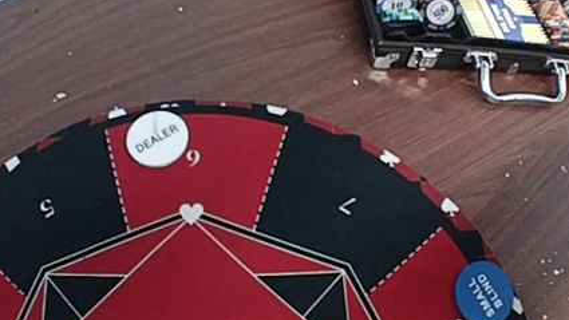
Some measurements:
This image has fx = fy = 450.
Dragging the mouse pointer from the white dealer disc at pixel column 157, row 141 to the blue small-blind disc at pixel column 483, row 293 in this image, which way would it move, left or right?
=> Right.
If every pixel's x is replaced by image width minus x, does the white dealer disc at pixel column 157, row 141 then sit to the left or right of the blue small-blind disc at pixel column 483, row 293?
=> Right.
